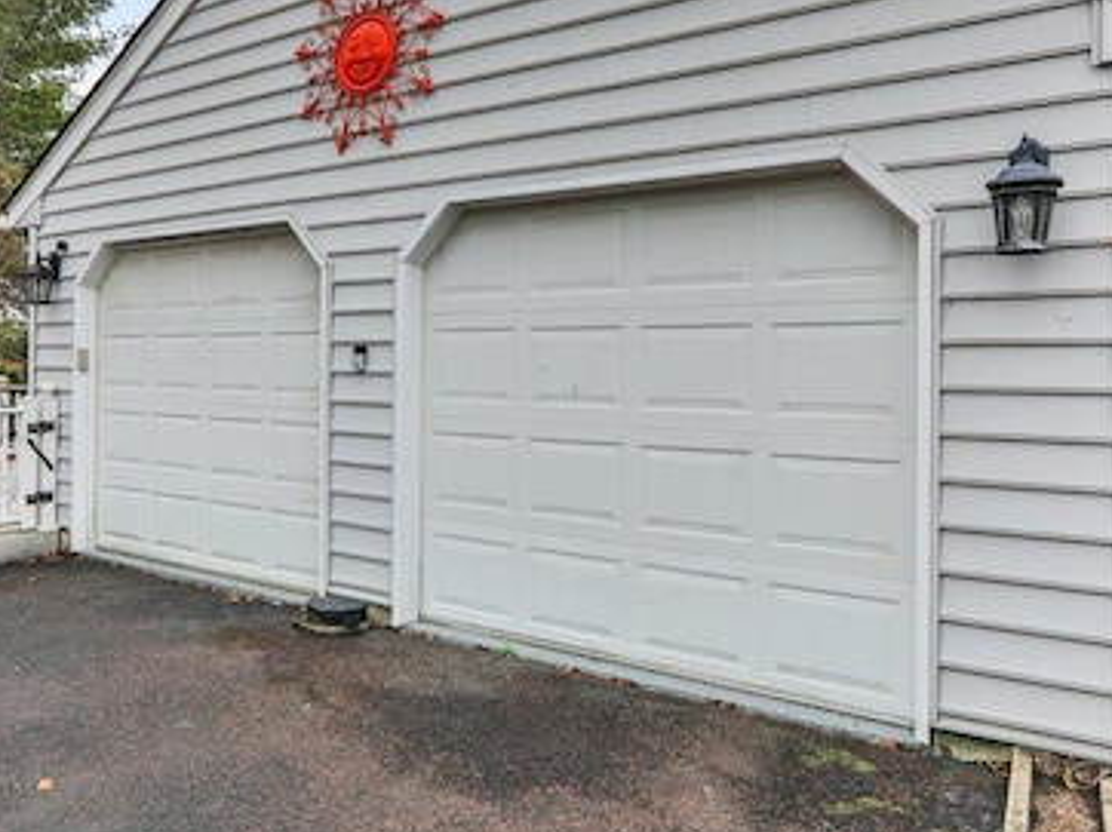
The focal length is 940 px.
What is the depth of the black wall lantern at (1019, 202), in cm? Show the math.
Endpoints: (1021, 136), (1041, 252)
Actual size ~ 38.2 cm
Apparent size = sqrt((1041 - 1021)**2 + (252 - 136)**2) = 118 px
Distance = focal length * actual size / apparent size = 940 * 38.2 / 118 = 304.3 cm
